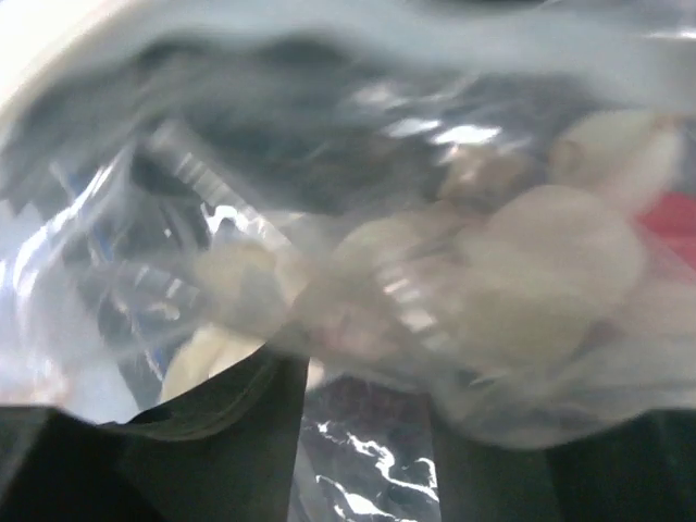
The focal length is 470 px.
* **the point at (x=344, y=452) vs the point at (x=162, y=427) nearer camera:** The point at (x=162, y=427)
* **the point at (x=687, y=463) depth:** 32 millimeters
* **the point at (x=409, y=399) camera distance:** 177 millimeters
